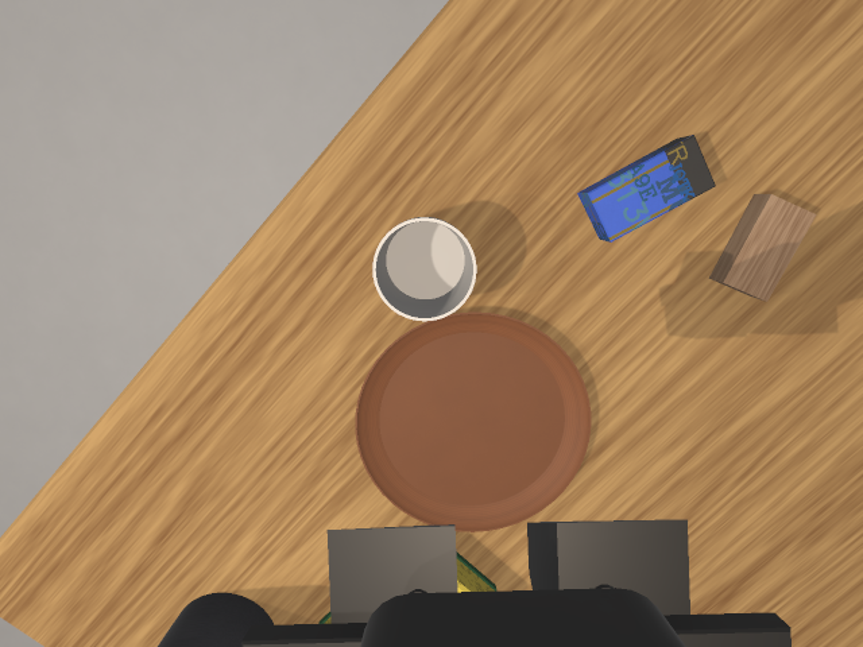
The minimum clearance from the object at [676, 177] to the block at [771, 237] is 3.0 cm.
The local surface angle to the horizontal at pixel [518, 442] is 0°.
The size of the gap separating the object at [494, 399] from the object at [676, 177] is 5.8 cm.
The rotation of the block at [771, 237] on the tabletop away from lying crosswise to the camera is 67°.
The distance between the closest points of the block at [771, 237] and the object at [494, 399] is 8.8 cm.
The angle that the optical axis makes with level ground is 77°.
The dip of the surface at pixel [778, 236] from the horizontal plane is 0°.
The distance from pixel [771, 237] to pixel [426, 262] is 18.0 cm.
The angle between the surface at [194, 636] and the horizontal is 87°.
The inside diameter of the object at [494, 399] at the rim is 13.3 cm.
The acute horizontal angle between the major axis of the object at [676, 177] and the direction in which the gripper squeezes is 26°.
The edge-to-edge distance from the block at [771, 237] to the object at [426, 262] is 13.4 cm.
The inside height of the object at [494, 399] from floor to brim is 0.8 cm.
